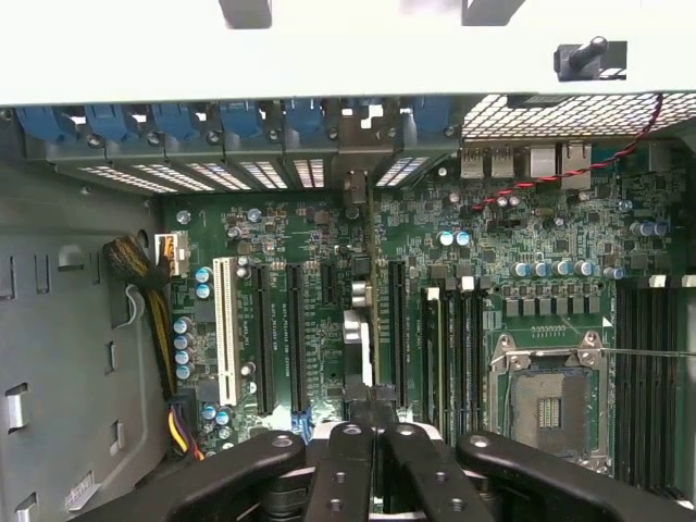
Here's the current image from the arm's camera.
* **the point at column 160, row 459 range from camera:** 24 centimetres
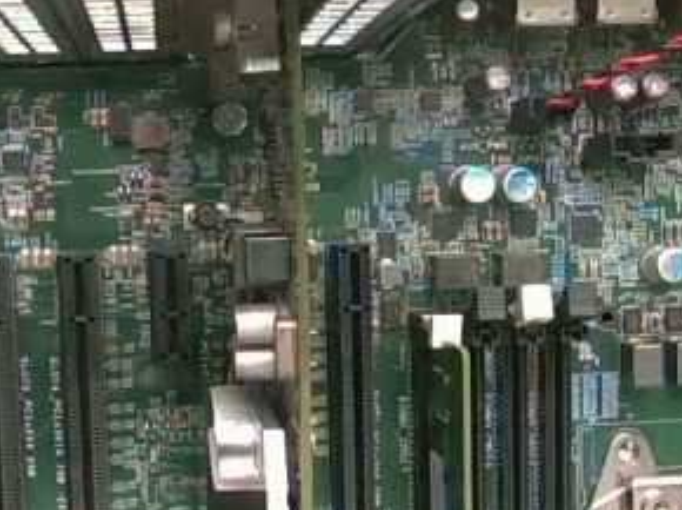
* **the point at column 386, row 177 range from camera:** 22 centimetres
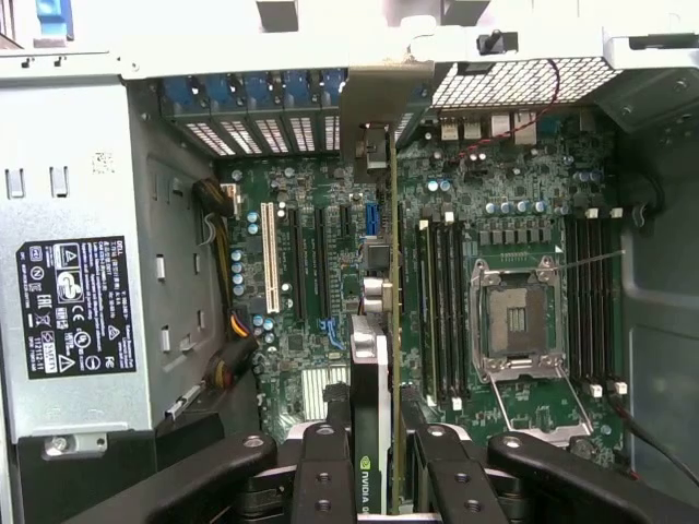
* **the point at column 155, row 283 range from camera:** 22 centimetres
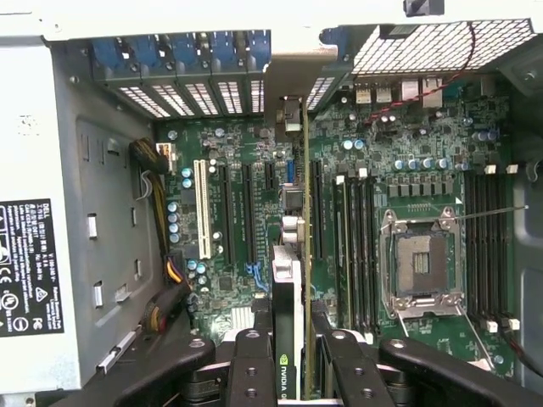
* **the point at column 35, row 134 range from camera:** 15 centimetres
